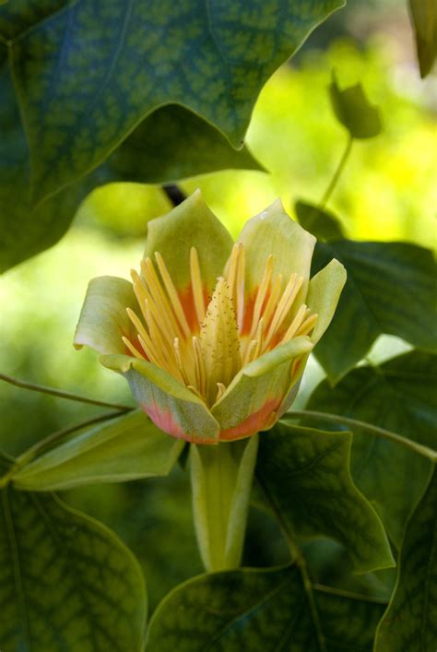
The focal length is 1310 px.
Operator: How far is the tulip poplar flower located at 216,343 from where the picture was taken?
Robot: roughly 32.5 centimetres
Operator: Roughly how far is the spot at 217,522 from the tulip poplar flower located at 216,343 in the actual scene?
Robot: roughly 4.5 centimetres
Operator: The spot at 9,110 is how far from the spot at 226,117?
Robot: roughly 7.4 centimetres
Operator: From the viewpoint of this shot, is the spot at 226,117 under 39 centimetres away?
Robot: yep
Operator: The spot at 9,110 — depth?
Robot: roughly 35.6 centimetres
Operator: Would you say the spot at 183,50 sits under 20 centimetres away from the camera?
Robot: nope
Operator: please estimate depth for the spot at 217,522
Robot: roughly 33.0 centimetres
